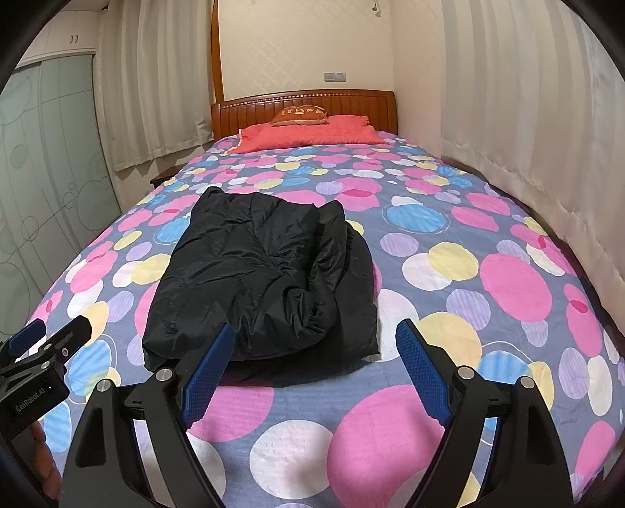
**Question:** Distance of point <322, 58> from the lens? No need to be exact. Use a full sentence.
**Answer:** Point <322, 58> appears at a camera distance of 1.4 meters.

**Question:** Now determine: point <279, 226> or point <291, 142>, which is farther from the camera? Use a full sentence.
**Answer:** Seen from the camera, of point <279, 226> and point <291, 142> the further one is point <291, 142>.

**Question:** Which one is more in the foreground, point <172, 376> or point <511, 315>? Use a full sentence.
**Answer:** Of point <172, 376> and point <511, 315>, the camera is closer to point <172, 376>.

**Question:** Give me the range from the camera to point <320, 74>. No need to be exact. Use a full sentence.
**Answer:** The camera is separated from point <320, 74> by 1.5 meters.

**Question:** What is the depth value of point <261, 86>? No need to be exact. Use a full sentence.
**Answer:** Seen from the camera, point <261, 86> lies at a depth of 1.5 meters.

